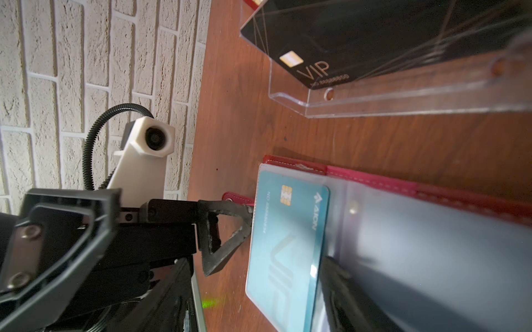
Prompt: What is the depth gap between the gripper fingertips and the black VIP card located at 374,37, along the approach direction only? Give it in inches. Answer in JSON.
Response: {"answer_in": 0.5}

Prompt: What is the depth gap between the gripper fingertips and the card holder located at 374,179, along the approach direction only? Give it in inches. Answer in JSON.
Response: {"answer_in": 0.3}

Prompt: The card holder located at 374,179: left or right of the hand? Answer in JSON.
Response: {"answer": "right"}

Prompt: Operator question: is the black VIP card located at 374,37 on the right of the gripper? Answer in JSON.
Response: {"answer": true}

